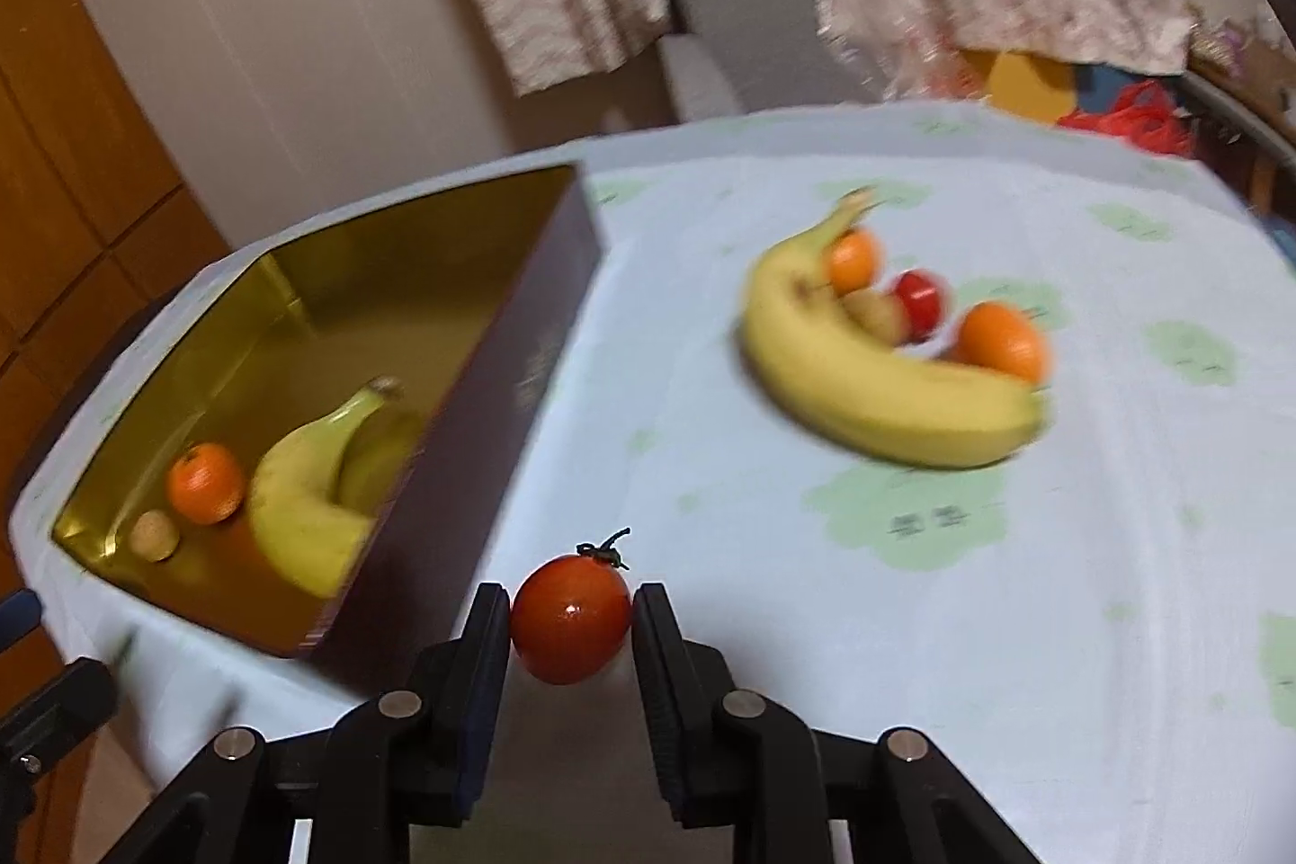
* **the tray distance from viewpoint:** 7.0 inches
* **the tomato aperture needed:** 1.0 inches
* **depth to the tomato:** 4.2 inches
